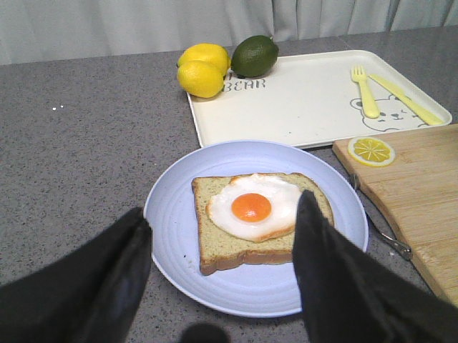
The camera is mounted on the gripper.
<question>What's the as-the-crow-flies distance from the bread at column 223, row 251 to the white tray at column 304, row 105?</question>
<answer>About 31.6 cm.</answer>
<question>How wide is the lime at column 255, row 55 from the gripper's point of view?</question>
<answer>About 8.2 cm.</answer>
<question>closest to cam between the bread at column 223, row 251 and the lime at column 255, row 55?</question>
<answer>The bread.</answer>
